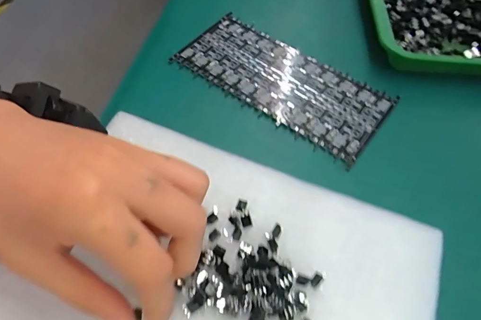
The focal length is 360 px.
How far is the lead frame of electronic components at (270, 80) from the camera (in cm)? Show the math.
Edges: (204, 31), (373, 134)
Actual span ≈ 15.6 cm
Apparent span = sqrt((373 - 204)^2 + (134 - 31)^2) = 198 px
Depth = focal length * actual span / apparent span = 360 * 15.6 / 198 = 28.4 cm
